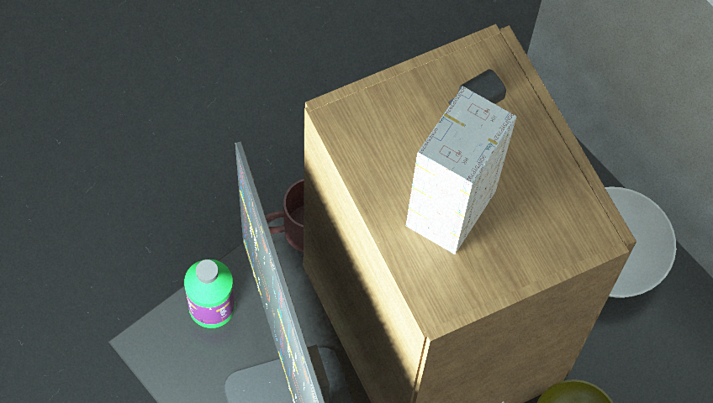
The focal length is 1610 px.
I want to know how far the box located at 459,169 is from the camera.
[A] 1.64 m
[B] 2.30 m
[A]
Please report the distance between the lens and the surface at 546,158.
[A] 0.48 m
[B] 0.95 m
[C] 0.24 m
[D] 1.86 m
[D]
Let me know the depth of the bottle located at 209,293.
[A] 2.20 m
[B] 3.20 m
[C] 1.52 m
[A]
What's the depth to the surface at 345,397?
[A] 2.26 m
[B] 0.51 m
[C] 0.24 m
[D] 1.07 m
[A]
